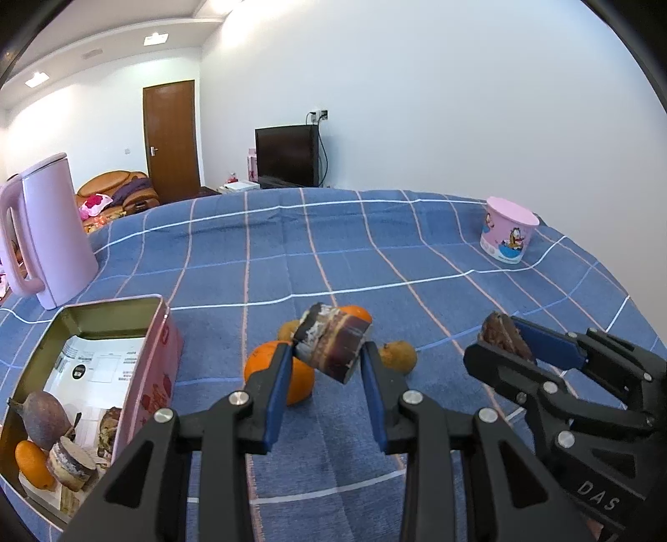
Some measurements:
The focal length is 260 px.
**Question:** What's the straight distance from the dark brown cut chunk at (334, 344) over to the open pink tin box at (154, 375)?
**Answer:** The distance of the dark brown cut chunk at (334, 344) from the open pink tin box at (154, 375) is about 4.9 inches.

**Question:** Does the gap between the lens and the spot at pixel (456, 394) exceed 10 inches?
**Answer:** no

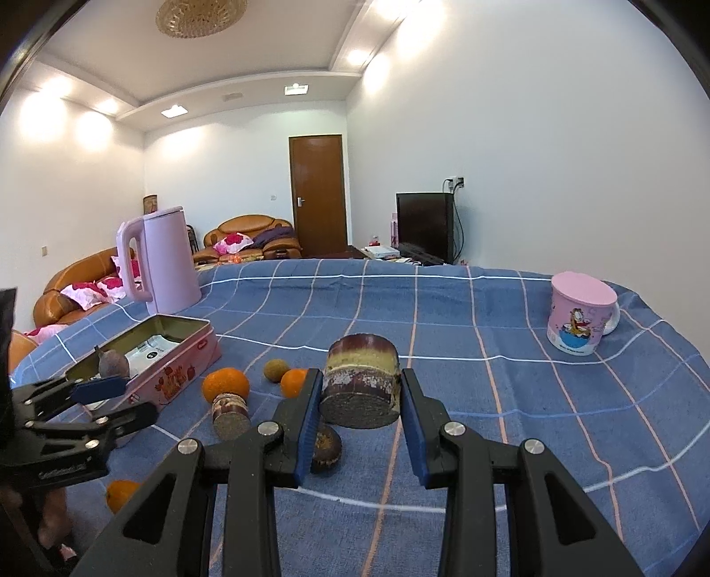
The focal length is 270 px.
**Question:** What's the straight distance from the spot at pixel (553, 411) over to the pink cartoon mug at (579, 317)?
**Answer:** The distance of the spot at pixel (553, 411) from the pink cartoon mug at (579, 317) is about 5.2 inches.

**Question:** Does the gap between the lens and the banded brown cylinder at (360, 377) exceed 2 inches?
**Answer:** yes

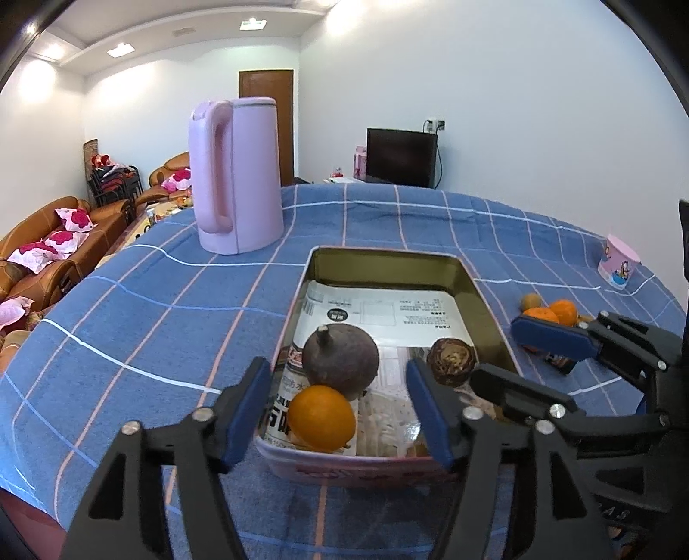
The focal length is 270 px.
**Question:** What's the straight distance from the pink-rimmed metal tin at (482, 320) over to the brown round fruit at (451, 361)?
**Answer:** The distance of the pink-rimmed metal tin at (482, 320) from the brown round fruit at (451, 361) is about 2.0 inches.

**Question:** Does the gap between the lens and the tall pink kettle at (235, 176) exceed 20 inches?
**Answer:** no

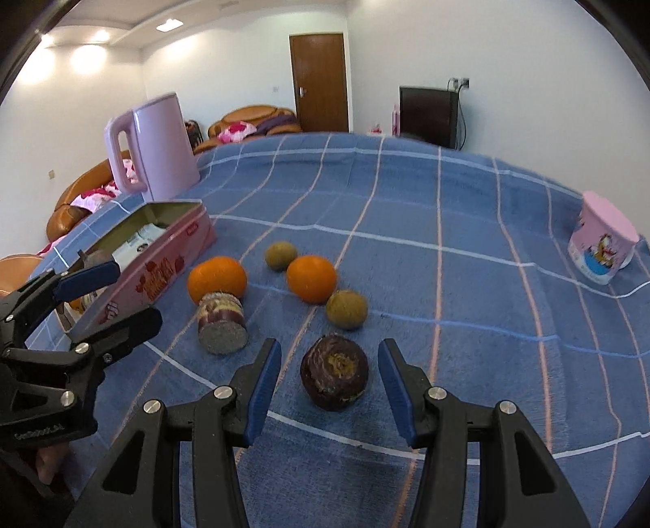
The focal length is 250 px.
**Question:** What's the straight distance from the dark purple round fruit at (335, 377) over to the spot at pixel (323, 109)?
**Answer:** The distance of the dark purple round fruit at (335, 377) from the spot at pixel (323, 109) is about 174.5 inches.

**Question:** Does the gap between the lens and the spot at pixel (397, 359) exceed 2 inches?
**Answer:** yes

